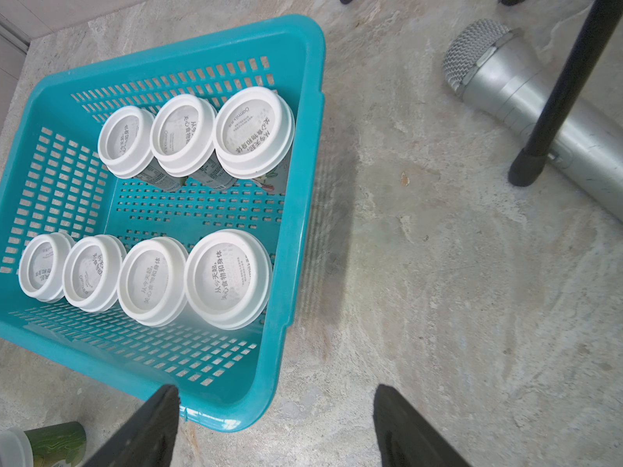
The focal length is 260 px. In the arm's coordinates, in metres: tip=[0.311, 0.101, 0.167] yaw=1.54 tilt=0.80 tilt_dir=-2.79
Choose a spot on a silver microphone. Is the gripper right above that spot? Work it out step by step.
Silver microphone: at (560, 134)
Going straight down, the gripper lands at: (339, 353)
Gap right in the picture: about 0.163 m
Gap up in the picture: about 0.142 m
Picture right, in the arm's axes = (cos(yaw), sin(yaw)) = (cos(1.54), sin(1.54)) = (0.031, 1.000)
Picture up, in the arm's axes = (-sin(yaw), cos(yaw)) = (-1.000, 0.031)
Move = gap right * picture right + gap up * picture up = 0.163 * (0.031, 1.000) + 0.142 * (-1.000, 0.031) = (-0.137, 0.167) m
Goal = tip + move = (0.311, 0.101) + (-0.137, 0.167) = (0.174, 0.268) m
Length of the move = sqrt((-0.137)^2 + 0.167^2) = 0.216 m
Lined up (within 0.02 m)? 0.216 >= 0.02, so no
